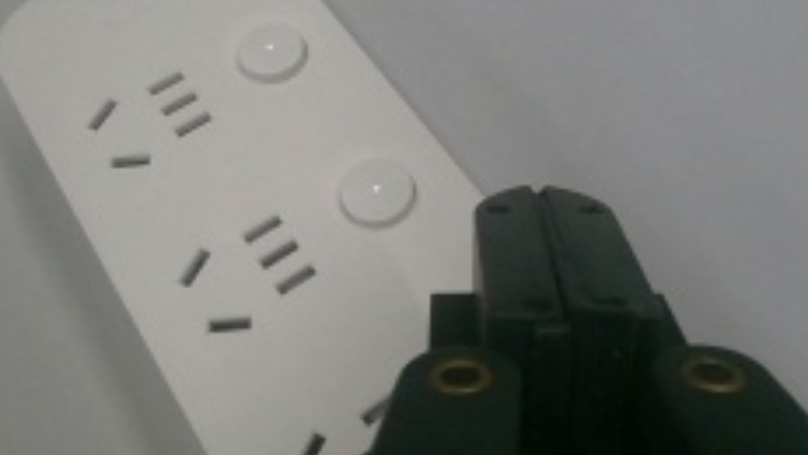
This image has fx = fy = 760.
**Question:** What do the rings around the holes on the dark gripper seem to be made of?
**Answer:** Brass-coloured metal

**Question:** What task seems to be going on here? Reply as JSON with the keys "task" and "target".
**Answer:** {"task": "possibly pressing a button", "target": "power strip"}

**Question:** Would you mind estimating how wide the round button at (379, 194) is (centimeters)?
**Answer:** 1.4cm

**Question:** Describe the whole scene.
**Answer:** A white power strip with groups of slots and round white buttons lies diagonally on a plain pale grey surface. A dark gripper with its two fingers close together reaches in from the lower right, covering part of the strip.

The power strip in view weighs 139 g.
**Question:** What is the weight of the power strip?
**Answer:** 139 g

